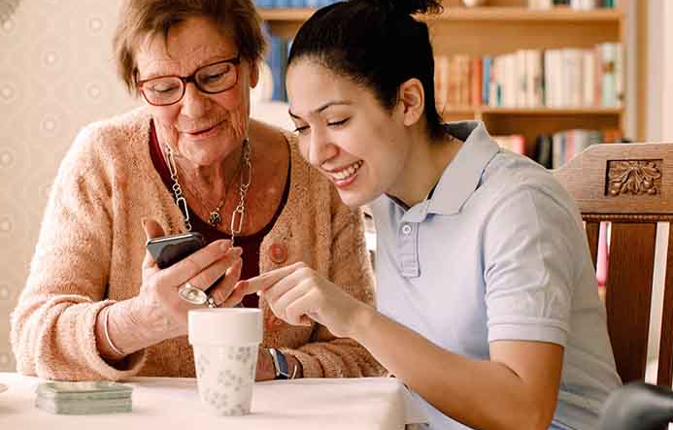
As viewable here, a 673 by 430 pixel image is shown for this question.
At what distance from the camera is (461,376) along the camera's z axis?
1378 mm

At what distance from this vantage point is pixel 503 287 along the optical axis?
1.45 meters

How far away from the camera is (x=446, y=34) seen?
19.2 feet

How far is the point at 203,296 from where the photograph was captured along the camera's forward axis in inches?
59.7

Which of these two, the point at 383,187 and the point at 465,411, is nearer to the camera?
the point at 465,411

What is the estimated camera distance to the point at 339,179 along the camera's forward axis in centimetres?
167

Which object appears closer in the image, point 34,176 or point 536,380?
point 536,380

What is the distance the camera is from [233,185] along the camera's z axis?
1993 mm

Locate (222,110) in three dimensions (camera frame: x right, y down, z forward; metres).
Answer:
(-0.19, -0.18, 1.88)

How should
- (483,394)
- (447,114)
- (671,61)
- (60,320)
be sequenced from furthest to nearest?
(447,114) → (671,61) → (60,320) → (483,394)

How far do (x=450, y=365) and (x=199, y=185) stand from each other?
29.1 inches

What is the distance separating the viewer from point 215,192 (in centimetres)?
197

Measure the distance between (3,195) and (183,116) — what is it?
65.6 inches

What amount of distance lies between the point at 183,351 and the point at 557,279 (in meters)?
0.71

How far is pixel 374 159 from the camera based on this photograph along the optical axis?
1.64 m

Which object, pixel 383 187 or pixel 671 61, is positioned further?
pixel 671 61

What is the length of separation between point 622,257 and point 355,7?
2.05 feet

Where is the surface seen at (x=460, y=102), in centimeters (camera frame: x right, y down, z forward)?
(63, -57, 570)

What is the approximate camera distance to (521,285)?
1.43 meters

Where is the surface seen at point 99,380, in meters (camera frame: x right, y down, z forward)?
(-0.33, 0.23, 1.56)

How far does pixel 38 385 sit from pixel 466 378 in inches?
21.1

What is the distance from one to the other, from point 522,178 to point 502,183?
0.03 m

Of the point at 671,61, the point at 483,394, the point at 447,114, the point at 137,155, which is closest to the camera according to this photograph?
the point at 483,394
